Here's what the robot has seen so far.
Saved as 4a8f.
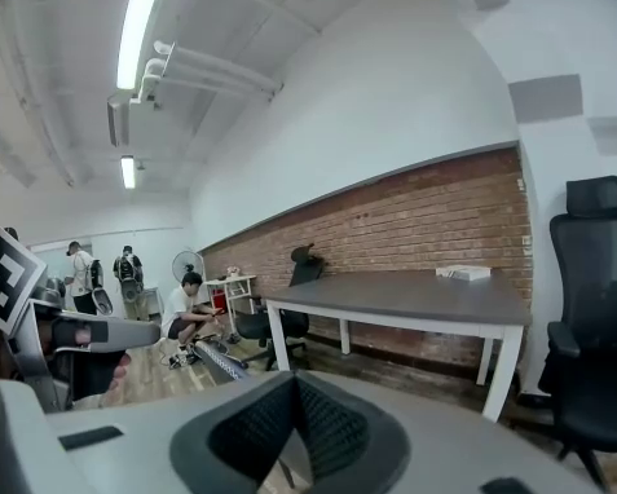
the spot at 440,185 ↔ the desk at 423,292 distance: 2.5 ft
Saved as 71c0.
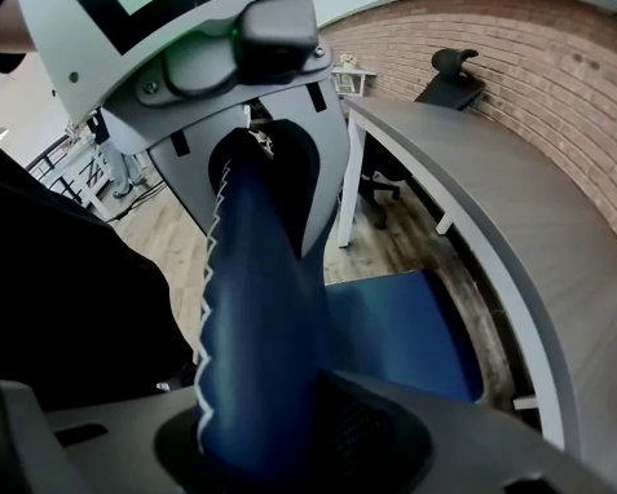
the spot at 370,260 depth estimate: 3.5 ft
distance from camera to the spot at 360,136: 2.1 ft
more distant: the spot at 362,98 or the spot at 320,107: The spot at 362,98
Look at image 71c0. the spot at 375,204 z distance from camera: 3.9 ft
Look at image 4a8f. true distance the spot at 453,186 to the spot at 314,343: 5.8 ft
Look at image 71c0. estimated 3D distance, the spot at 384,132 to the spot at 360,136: 0.9 ft
